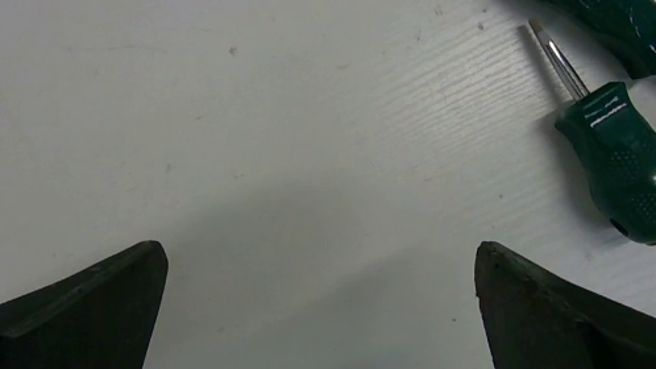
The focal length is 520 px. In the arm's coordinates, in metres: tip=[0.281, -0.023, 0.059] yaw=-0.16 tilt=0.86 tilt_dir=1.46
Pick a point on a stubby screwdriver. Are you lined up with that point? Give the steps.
Stubby screwdriver: at (644, 183)
Going straight down, the gripper lands at: (331, 233)
Error right in the picture ≈ 0.111 m
Error up in the picture ≈ 0.020 m
Picture right, in the arm's axes = (cos(yaw), sin(yaw)) = (cos(-0.16), sin(-0.16)) = (0.987, -0.159)
Picture up, in the arm's axes = (-sin(yaw), cos(yaw)) = (0.159, 0.987)
Move = error right × picture right + error up × picture up = 0.111 × (0.987, -0.159) + 0.020 × (0.159, 0.987) = (0.113, 0.002) m
New position = tip + move = (0.281, -0.023) + (0.113, 0.002) = (0.394, -0.021) m
Distance to move = √(0.113² + 0.002²) = 0.113 m
Lined up (within 0.02 m)? 0.113 ≥ 0.02, so no
